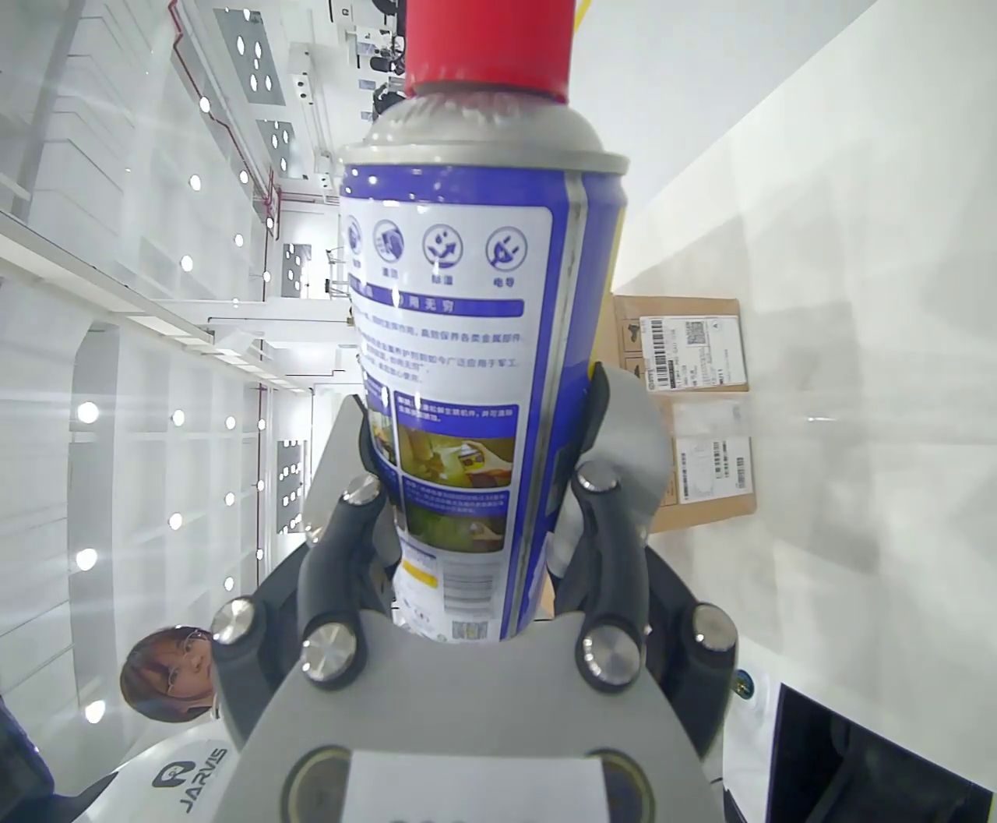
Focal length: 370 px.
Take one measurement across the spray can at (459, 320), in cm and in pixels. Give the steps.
Actual span ≈ 5.4 cm
Opposite edges: (355, 320), (597, 320)
Apparent span = 597 - 355 = 242 px
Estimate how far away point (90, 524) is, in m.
3.123
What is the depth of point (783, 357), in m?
0.350
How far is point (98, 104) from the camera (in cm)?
302.8
